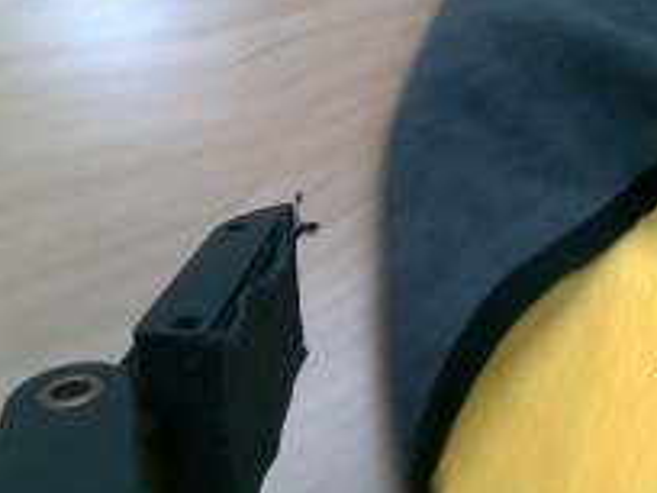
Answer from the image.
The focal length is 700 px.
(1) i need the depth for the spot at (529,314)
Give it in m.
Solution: 0.174 m.
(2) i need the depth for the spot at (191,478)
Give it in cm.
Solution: 7.8 cm.
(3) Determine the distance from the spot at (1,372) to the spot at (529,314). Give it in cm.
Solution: 12.2 cm.
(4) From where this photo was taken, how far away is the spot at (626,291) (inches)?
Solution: 7.1 in.
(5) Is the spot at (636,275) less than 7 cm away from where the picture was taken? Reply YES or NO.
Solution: NO.
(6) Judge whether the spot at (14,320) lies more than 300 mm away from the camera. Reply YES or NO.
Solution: NO.
